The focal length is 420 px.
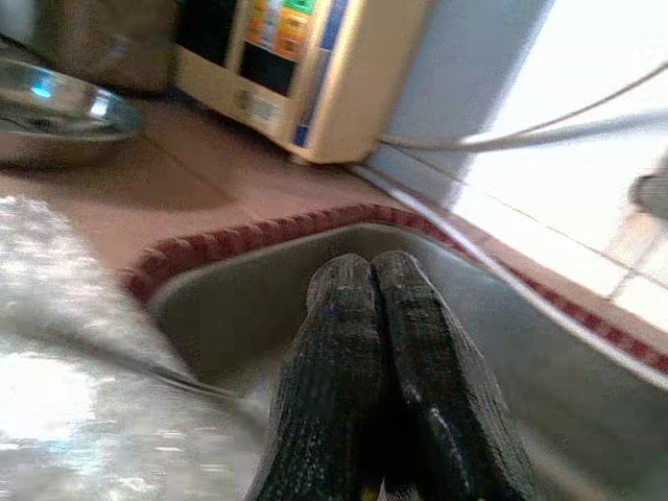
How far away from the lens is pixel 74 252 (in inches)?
6.34

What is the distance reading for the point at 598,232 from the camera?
41.3 cm

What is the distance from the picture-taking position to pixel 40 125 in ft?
0.958

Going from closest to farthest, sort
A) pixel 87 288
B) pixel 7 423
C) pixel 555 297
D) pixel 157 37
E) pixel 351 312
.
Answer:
pixel 351 312 → pixel 7 423 → pixel 87 288 → pixel 555 297 → pixel 157 37

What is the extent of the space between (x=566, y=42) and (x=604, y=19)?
0.110 ft

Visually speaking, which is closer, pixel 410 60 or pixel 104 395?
pixel 104 395

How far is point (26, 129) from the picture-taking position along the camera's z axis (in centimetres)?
28.2

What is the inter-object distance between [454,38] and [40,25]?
42.3 cm

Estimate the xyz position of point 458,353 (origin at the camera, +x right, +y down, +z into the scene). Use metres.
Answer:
(0.019, 0.016, 0.062)

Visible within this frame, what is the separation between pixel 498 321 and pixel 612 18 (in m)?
0.298

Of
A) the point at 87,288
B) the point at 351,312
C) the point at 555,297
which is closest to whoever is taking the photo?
the point at 351,312

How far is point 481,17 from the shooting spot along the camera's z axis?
441 millimetres

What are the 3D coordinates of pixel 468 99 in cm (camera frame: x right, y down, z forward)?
(14.9, -16.2, 46.1)

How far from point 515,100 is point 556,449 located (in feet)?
1.120

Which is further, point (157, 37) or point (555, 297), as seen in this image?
point (157, 37)

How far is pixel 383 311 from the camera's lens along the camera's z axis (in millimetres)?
71

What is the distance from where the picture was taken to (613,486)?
355 millimetres

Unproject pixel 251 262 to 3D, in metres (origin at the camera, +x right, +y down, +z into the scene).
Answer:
(-0.057, 0.011, 0.288)

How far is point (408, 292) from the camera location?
0.240 ft

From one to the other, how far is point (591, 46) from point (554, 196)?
0.144 metres

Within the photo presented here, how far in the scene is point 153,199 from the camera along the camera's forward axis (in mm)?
277

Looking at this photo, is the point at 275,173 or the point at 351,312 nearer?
the point at 351,312

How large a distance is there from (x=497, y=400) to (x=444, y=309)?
1.6 centimetres
